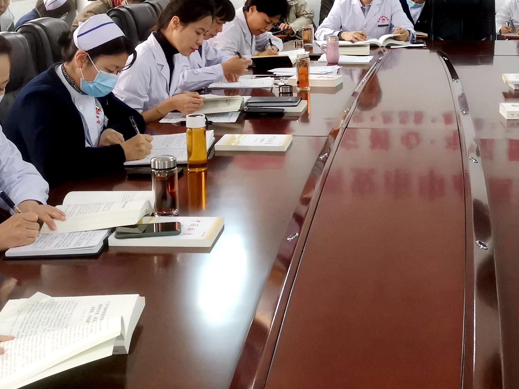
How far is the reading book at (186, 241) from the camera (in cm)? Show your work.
Endpoints: (110, 235), (220, 234)
True size: about 26.6 cm
Size in the image = sqrt((220 - 110)^2 + (235 - 234)^2) = 110 px
Focal length: about 910 px
Depth = focal length * true size / size in the image = 910 * 26.6 / 110 = 220.1 cm
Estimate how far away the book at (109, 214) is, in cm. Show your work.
Endpoints: (57, 207), (152, 204)
True size: about 24.0 cm
Size in the image = sqrt((152 - 57)^2 + (207 - 204)^2) = 95 px
Depth = focal length * true size / size in the image = 910 * 24.0 / 95 = 229.9 cm
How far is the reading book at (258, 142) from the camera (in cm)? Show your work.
Endpoints: (216, 142), (290, 143)
True size: about 25.5 cm
Size in the image = sqrt((290 - 216)^2 + (143 - 142)^2) = 74 px
Depth = focal length * true size / size in the image = 910 * 25.5 / 74 = 313.6 cm
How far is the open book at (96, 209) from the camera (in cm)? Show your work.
Endpoints: (57, 207), (152, 205)
True size: about 24.1 cm
Size in the image = sqrt((152 - 57)^2 + (207 - 205)^2) = 95 px
Depth = focal length * true size / size in the image = 910 * 24.1 / 95 = 230.9 cm
